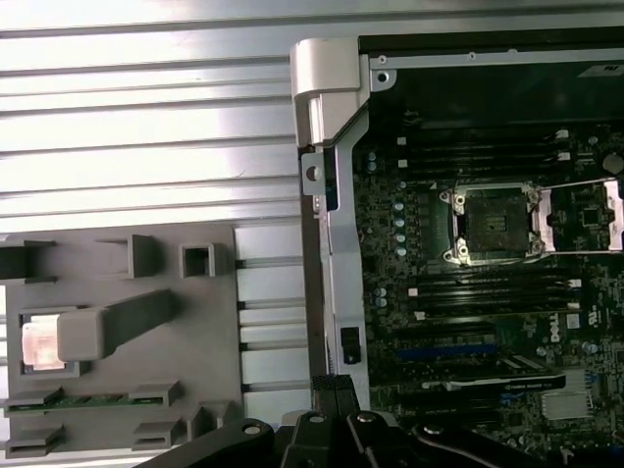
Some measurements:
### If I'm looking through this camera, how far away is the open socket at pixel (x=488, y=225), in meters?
0.36 m

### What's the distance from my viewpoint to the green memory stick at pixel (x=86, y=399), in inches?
14 in

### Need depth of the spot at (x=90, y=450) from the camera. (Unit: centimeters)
36 cm

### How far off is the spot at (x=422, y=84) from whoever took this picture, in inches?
10 in

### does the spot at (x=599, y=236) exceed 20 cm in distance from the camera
Yes

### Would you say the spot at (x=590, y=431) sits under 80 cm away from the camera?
Yes

